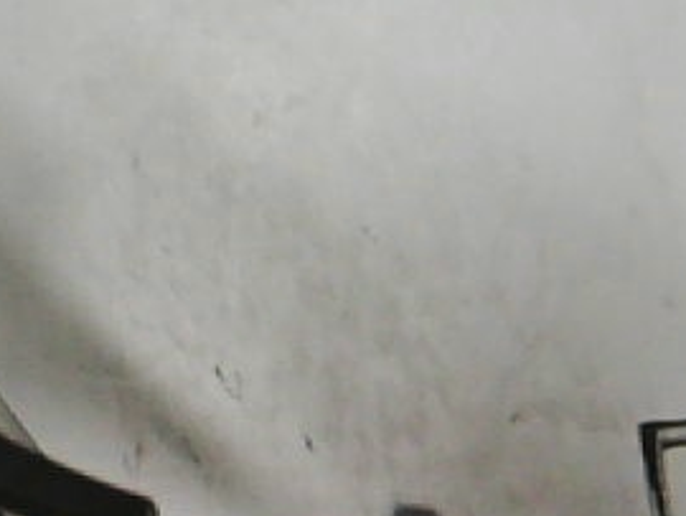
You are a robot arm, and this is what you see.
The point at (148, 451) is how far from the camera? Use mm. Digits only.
264
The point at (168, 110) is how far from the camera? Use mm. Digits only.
249
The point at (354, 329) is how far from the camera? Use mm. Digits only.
224
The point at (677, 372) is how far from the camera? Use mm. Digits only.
185
